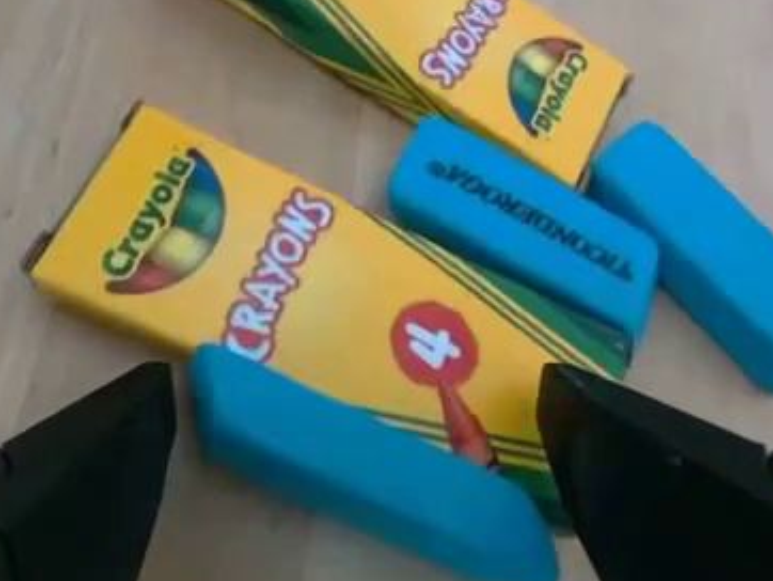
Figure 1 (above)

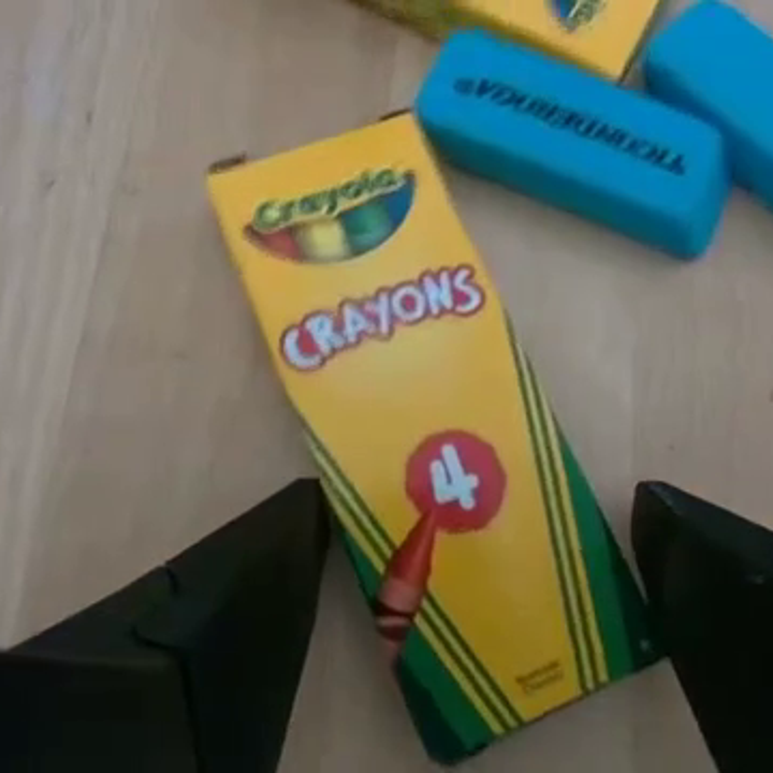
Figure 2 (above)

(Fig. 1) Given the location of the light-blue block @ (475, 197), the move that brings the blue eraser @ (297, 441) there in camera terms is 3.2 cm right, 3.7 cm up and 2.5 cm forward.
